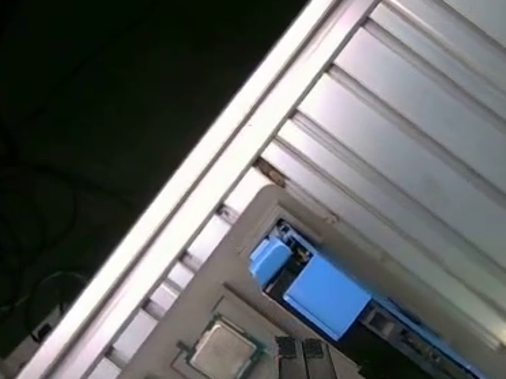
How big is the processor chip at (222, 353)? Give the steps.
Real size ≈ 3.5 cm
Opposite edges: (200, 338), (246, 370)
Apparent size = √((246 − 200)² + (370 − 338)²) = 56 px
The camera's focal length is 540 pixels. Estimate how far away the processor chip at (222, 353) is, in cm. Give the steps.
Distance from the camera = focal length × real size / apparent size = 540 × 3.5 / 56 = 33.8 cm
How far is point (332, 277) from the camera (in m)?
0.197
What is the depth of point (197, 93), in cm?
117.9
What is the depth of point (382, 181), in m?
0.360
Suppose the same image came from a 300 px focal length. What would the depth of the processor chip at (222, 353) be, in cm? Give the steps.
Distance from the camera = focal length × real size / apparent size = 300 × 3.5 / 56 = 18.8 cm
